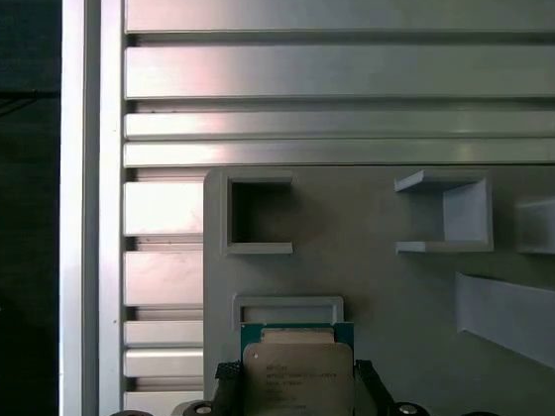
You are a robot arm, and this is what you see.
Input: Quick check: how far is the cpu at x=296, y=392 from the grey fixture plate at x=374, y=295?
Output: The distance is about 3.4 in.
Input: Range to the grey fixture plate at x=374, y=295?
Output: It's about 8.6 in away.
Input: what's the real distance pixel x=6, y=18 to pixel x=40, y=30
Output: About 4.1 in, straight-line.
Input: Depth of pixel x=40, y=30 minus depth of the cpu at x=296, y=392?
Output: Pixel x=40, y=30 is farther by 38.1 in.
